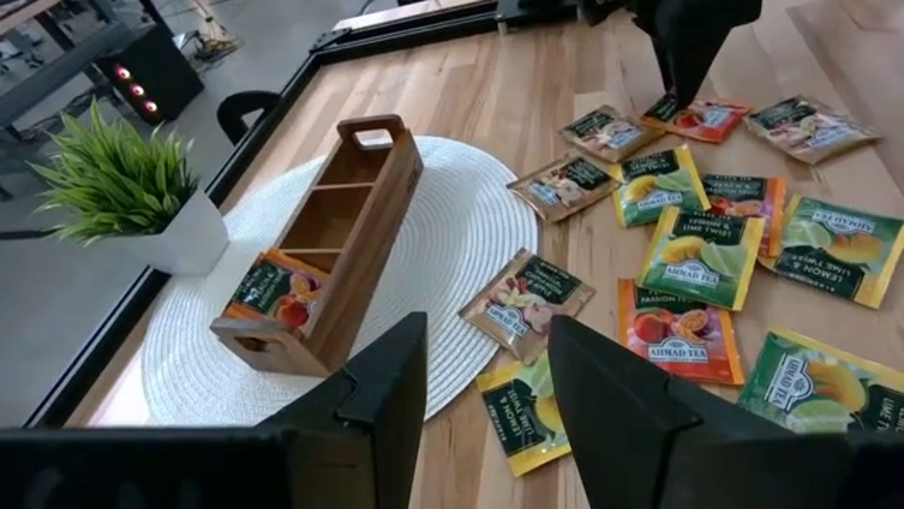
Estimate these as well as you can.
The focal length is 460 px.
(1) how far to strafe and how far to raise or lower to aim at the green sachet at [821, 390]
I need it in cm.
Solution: 18cm to the right / 9cm down
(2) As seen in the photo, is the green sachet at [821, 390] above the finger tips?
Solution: no
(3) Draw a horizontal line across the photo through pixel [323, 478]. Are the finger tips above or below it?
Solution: above
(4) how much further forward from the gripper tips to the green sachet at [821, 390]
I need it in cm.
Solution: 11cm
